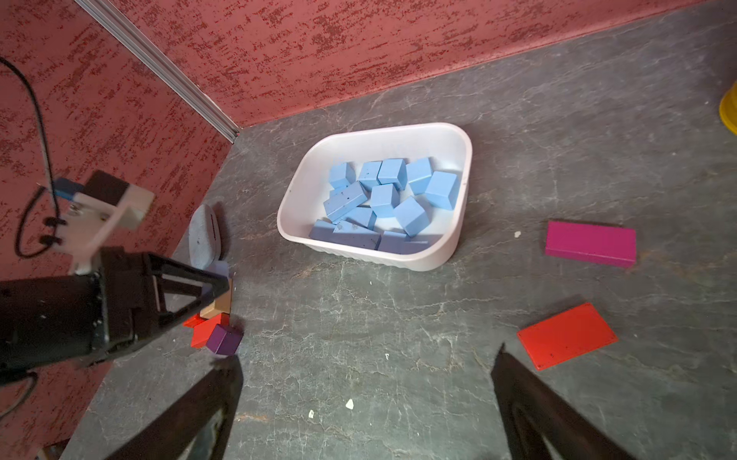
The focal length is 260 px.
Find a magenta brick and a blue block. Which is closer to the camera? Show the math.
Magenta brick: pixel (579, 242), depth ≈ 23.0 cm
Blue block: pixel (443, 186), depth ≈ 30.0 cm
Comparison: 23.0 < 30.0
Closer: magenta brick
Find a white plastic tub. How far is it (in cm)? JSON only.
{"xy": [438, 141], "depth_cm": 31.5}
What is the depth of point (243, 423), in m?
0.31
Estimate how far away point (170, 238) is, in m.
0.64
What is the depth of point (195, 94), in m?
0.66
